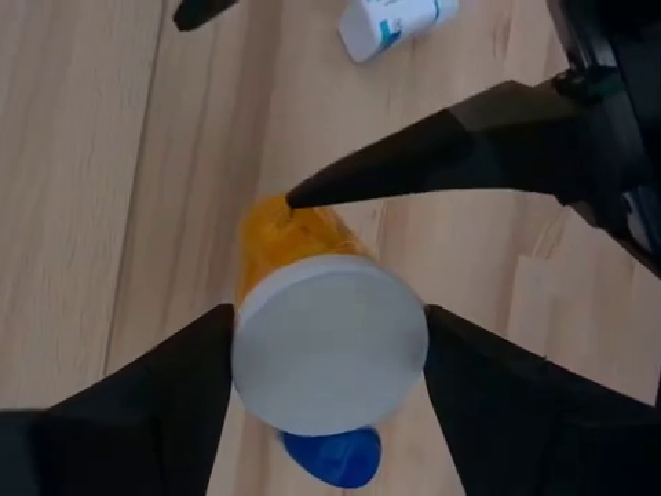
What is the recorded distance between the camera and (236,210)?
13.35 inches

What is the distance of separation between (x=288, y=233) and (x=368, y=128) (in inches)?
10.77

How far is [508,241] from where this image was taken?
42.2 cm

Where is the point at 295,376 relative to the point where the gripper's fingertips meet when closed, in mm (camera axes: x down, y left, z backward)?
(8, 8, 12)

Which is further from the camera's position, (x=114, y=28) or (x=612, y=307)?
(x=612, y=307)

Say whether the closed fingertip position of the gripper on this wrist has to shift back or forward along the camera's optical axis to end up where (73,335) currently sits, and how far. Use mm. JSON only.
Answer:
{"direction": "forward", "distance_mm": 64}

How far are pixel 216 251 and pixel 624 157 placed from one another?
0.276 metres

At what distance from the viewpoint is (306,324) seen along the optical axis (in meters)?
0.093

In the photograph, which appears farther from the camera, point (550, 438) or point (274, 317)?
point (274, 317)

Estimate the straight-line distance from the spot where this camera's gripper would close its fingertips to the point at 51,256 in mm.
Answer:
130

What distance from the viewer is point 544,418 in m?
0.065

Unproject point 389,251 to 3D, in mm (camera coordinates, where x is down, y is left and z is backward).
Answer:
(3, -48, -383)

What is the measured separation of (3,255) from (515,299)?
1.314 feet

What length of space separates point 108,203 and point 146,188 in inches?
5.81

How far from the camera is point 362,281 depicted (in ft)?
0.303

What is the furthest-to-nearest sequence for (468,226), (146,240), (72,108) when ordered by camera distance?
(468,226), (146,240), (72,108)

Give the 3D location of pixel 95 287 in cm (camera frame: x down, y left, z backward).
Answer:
(1.6, 9.7, -17.6)

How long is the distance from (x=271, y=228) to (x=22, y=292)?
0.117 metres

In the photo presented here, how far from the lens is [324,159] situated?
1.185 ft

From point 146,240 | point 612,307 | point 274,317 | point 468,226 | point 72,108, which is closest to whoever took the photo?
point 274,317

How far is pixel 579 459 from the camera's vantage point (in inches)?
2.31

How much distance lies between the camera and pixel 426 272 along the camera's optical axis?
15.55 inches

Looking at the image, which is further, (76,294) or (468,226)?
(468,226)

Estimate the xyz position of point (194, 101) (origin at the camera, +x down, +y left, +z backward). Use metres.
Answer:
(-0.110, 0.102, -0.326)

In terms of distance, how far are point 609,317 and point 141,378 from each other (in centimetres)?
50.4

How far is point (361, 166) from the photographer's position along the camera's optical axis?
0.119 metres

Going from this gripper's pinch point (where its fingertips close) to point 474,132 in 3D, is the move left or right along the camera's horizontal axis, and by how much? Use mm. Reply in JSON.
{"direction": "right", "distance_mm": 33}
